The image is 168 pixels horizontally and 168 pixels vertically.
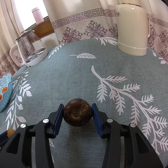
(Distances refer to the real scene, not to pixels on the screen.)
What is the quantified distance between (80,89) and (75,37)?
1.395 feet

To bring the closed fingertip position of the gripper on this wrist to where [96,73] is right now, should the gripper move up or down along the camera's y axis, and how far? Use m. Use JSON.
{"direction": "up", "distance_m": 0.064}

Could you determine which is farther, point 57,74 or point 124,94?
point 57,74

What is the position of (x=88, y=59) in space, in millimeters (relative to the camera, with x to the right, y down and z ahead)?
(16, -76, 241)

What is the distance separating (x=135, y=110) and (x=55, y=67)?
258 mm

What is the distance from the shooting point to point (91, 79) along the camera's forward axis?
18.0 centimetres

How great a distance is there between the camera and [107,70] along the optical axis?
190mm

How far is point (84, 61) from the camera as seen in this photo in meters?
0.24

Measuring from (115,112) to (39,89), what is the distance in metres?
0.20

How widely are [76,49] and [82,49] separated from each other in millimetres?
30

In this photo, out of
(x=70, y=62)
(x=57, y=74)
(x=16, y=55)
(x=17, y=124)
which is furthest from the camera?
(x=16, y=55)

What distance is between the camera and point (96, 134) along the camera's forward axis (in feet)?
0.33

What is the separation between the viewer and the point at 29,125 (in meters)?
0.13

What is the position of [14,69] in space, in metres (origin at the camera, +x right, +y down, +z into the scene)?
(-0.694, -0.152, 0.557)

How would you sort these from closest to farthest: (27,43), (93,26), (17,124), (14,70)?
(17,124), (27,43), (93,26), (14,70)

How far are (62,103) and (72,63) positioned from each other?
14.3 centimetres

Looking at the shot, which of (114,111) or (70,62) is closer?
(114,111)

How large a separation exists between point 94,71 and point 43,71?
7.29 inches

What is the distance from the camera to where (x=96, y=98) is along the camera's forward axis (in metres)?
0.14

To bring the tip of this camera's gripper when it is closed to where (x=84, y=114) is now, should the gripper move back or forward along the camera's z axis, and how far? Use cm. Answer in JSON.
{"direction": "back", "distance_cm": 2.8}

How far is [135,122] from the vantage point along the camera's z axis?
0.316ft

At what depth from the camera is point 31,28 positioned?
0.47 m

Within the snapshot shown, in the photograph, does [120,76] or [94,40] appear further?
[94,40]

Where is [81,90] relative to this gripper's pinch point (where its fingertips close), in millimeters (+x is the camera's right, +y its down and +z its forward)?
(4, -24, 38)

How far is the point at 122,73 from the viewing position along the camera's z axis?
0.568 feet

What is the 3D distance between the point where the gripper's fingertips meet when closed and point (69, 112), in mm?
29

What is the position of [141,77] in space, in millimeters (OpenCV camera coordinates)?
(138, -16, 153)
